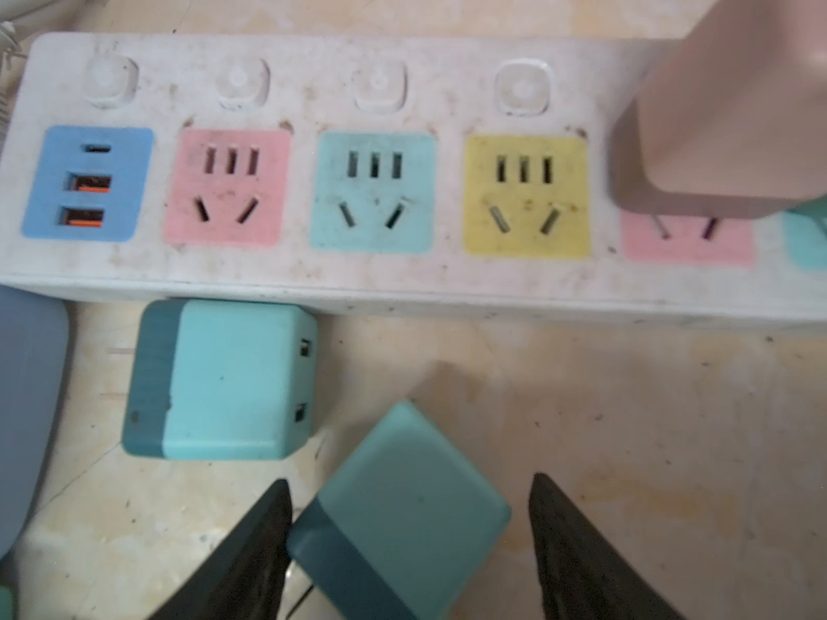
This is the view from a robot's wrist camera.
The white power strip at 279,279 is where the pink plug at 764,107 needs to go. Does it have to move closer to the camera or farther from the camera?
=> farther
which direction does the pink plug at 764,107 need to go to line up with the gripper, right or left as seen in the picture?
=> left
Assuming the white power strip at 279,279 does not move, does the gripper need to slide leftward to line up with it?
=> yep
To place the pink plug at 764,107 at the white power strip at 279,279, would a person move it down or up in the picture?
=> down
